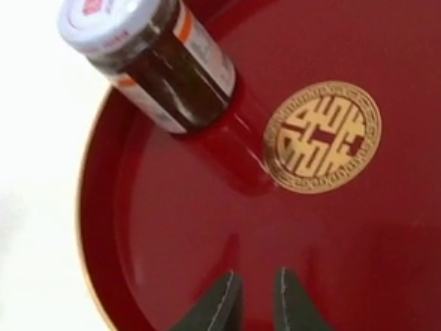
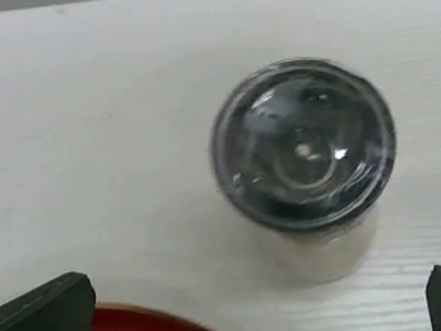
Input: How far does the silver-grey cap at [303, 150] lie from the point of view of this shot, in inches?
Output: It's roughly 7.7 inches from the lens.
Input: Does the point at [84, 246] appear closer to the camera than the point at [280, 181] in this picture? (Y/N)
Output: N.
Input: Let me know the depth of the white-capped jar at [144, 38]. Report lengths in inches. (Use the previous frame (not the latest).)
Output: Around 12.3 inches.
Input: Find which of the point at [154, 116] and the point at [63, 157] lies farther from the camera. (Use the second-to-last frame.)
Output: That's the point at [63, 157].
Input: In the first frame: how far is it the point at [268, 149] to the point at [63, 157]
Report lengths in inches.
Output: Around 6.6 inches.
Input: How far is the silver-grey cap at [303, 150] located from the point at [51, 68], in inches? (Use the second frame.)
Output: Close to 9.3 inches.
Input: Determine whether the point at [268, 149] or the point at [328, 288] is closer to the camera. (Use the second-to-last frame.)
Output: The point at [328, 288] is closer to the camera.
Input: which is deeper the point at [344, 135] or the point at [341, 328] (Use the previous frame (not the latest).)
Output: Farther: the point at [344, 135]
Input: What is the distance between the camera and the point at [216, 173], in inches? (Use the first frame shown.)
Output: Roughly 13.8 inches.
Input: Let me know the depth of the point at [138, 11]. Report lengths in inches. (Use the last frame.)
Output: That's 15.1 inches.
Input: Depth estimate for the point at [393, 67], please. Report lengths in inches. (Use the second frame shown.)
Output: Roughly 13.3 inches from the viewpoint.
